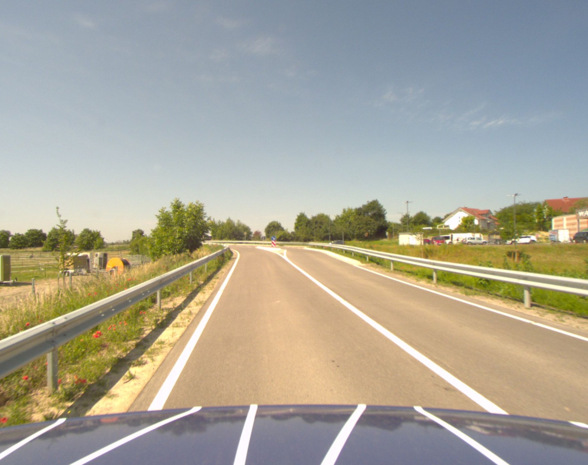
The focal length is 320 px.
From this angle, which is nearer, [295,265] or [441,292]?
[441,292]

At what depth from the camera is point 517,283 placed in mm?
8105

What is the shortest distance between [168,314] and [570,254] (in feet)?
164

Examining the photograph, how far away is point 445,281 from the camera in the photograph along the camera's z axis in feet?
39.6

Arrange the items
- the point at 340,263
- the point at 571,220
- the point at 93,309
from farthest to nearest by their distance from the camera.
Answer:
the point at 571,220 → the point at 340,263 → the point at 93,309

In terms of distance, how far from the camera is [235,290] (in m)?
10.1

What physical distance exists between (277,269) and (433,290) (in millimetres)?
7719

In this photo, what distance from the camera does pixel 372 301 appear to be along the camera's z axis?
27.8 feet

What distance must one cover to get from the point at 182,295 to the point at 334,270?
847 cm

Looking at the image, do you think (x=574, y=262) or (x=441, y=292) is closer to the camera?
(x=441, y=292)

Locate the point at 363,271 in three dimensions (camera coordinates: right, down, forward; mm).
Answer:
(3150, 1865, 15760)

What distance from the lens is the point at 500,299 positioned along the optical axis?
31.0 feet

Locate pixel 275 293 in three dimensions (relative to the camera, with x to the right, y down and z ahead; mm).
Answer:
(-637, 1823, 9534)

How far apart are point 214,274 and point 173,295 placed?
18.0ft

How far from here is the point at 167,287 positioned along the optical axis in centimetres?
741

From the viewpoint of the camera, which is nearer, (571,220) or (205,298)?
(205,298)

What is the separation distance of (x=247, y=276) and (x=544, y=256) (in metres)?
43.1

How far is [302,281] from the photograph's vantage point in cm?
1180

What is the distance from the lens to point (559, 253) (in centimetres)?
4275

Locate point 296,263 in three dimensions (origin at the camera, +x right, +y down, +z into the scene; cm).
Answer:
(1, 184, 1905)

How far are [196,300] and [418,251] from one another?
42.7 meters

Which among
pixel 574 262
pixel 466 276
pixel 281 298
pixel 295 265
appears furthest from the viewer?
pixel 574 262

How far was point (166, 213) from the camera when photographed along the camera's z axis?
22.3m
